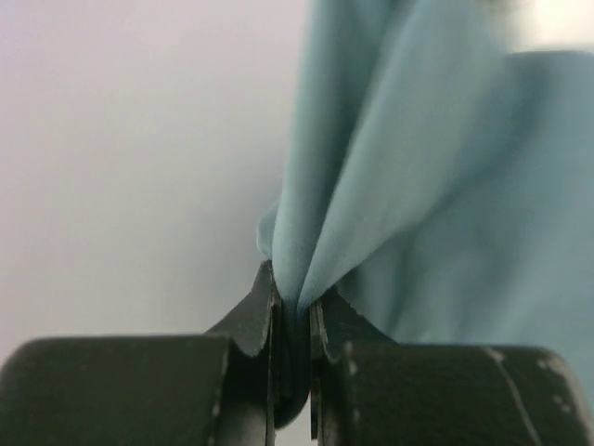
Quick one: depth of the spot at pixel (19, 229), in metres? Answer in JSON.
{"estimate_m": 0.16}
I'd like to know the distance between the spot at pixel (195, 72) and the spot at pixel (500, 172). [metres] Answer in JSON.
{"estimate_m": 0.17}
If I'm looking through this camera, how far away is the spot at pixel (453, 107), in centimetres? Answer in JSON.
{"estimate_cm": 16}
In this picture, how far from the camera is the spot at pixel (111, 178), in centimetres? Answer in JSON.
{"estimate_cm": 18}
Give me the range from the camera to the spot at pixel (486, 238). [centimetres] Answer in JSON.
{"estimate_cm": 17}
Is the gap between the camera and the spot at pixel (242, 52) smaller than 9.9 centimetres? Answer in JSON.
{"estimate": false}
